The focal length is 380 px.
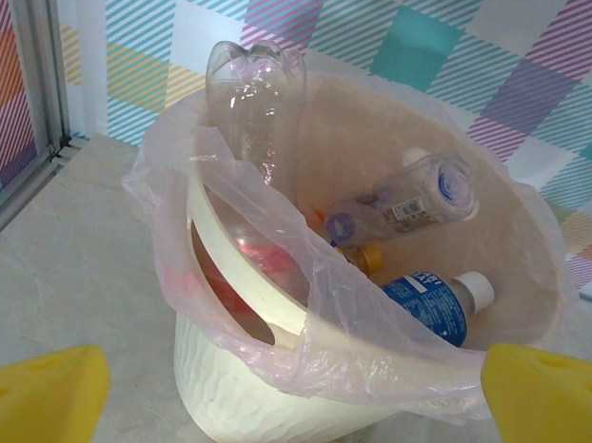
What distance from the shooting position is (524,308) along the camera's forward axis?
252 millimetres

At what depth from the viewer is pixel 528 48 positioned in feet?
1.544

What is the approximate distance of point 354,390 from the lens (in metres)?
0.163

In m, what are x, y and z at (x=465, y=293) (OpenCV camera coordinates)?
(0.130, 0.055, 0.285)

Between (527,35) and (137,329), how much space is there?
58.9 centimetres

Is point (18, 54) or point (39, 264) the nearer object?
point (39, 264)

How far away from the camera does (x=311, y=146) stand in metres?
0.384

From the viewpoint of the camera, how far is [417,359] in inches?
6.39

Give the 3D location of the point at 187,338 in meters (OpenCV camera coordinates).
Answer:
(-0.083, 0.091, 0.286)

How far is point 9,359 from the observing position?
36.4 cm

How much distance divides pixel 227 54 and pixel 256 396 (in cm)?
22.1

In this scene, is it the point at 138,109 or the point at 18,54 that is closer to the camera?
the point at 18,54

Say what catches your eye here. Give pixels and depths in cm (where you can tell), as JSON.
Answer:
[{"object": "bin", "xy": [230, 394], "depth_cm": 27.0}, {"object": "clear bottle", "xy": [255, 94]}]

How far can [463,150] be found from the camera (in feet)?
1.116

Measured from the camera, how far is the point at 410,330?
0.169m

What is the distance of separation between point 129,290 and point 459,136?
1.329 feet

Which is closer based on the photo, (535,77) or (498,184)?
(498,184)

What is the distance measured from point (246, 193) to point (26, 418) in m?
0.134
